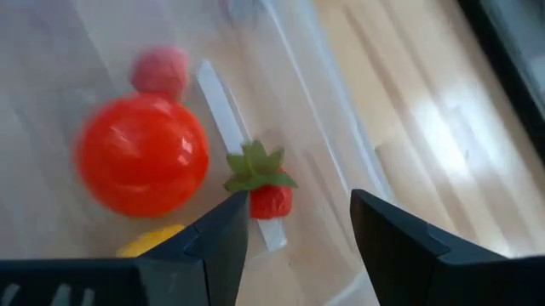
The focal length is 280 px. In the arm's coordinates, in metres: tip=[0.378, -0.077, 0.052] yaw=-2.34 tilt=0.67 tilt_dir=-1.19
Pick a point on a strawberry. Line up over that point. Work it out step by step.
Strawberry: at (260, 178)
Spot straight below the gripper: (274, 206)
Error right in the image: about -0.008 m
Error up in the image: about 0.015 m
Image right, in the arm's axes = (cos(yaw), sin(yaw)) = (cos(-2.34), sin(-2.34)) = (-0.696, -0.718)
Image up, in the arm's axes = (-sin(yaw), cos(yaw)) = (0.718, -0.696)
Move = error right * image right + error up * image up = -0.008 * (-0.696, -0.718) + 0.015 * (0.718, -0.696) = (0.016, -0.005) m
Goal = tip + move = (0.378, -0.077) + (0.016, -0.005) = (0.394, -0.082) m
Distance to move = sqrt(0.016^2 + (-0.005)^2) = 0.017 m
Already lined up (within 0.02 m)? 0.017 < 0.02, so yes
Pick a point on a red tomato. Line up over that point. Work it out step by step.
Red tomato: at (142, 149)
Spot straight below the gripper: (274, 206)
Error right in the image: about -0.063 m
Error up in the image: about 0.020 m
Image right, in the arm's axes = (cos(yaw), sin(yaw)) = (cos(-2.34), sin(-2.34)) = (-0.696, -0.718)
Image up, in the arm's axes = (-sin(yaw), cos(yaw)) = (0.718, -0.696)
Move = error right * image right + error up * image up = -0.063 * (-0.696, -0.718) + 0.020 * (0.718, -0.696) = (0.058, 0.031) m
Goal = tip + move = (0.378, -0.077) + (0.058, 0.031) = (0.436, -0.046) m
Distance to move = sqrt(0.058^2 + 0.031^2) = 0.066 m
Already lined up (within 0.02 m)? 0.066 >= 0.02, so no
